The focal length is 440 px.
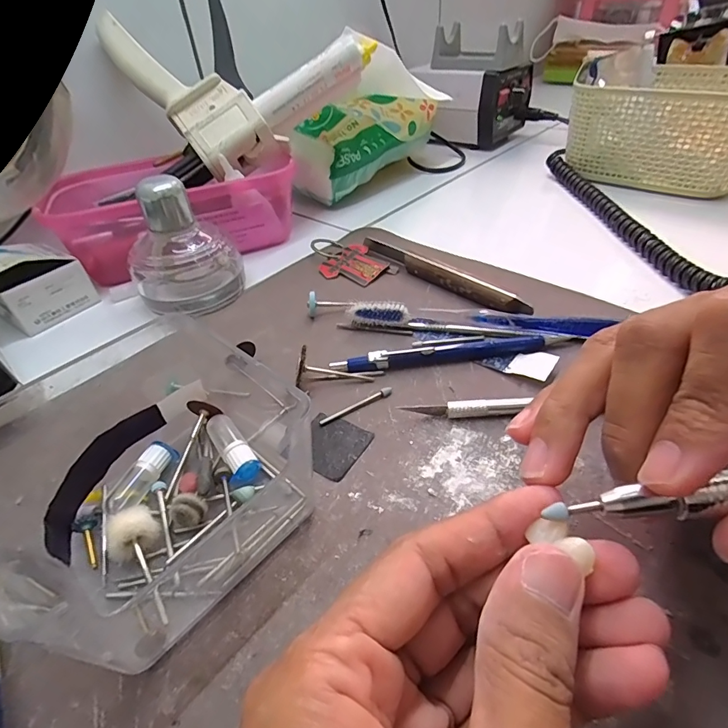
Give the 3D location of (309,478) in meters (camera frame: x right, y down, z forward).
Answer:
(-0.025, 0.051, 0.196)

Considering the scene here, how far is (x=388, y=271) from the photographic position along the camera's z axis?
0.329 metres

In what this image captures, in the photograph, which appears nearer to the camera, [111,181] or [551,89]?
[111,181]

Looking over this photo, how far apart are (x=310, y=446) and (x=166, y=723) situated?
108 millimetres

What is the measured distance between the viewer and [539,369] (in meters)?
0.233

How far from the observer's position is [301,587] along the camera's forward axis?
16.1 cm

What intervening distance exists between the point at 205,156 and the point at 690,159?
401 mm

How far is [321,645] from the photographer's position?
0.094 m

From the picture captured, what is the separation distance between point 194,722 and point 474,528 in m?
0.106

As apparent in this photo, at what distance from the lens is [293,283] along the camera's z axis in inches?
13.05

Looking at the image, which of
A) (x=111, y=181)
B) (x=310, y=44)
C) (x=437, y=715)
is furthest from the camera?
(x=310, y=44)

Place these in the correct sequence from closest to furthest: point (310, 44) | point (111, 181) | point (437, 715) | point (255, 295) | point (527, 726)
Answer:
point (527, 726) → point (437, 715) → point (255, 295) → point (111, 181) → point (310, 44)

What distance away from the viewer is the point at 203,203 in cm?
34.1

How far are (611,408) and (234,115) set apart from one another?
0.335 metres

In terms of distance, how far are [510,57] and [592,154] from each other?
170mm

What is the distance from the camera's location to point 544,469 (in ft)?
0.401

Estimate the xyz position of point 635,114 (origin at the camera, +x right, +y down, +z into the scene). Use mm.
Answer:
(234, -216, 376)

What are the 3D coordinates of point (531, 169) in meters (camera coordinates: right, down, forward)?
(0.216, -0.251, 0.565)

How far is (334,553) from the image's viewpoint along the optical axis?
0.170 metres

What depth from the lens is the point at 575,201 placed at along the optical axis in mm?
410

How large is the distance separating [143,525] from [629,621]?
0.524 feet

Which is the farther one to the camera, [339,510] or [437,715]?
[339,510]

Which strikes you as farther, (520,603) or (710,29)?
(710,29)
